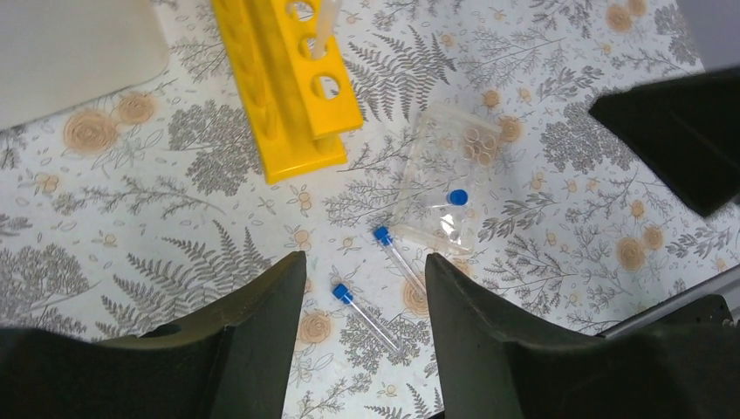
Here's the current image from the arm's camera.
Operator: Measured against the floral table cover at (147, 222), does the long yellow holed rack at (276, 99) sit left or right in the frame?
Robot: Right
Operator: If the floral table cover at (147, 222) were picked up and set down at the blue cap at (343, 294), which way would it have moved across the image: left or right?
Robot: Right
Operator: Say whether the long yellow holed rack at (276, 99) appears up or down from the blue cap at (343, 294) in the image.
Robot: Up
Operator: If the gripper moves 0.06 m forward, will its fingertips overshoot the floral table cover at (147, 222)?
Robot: No
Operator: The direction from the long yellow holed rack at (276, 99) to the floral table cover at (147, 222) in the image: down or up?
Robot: Down
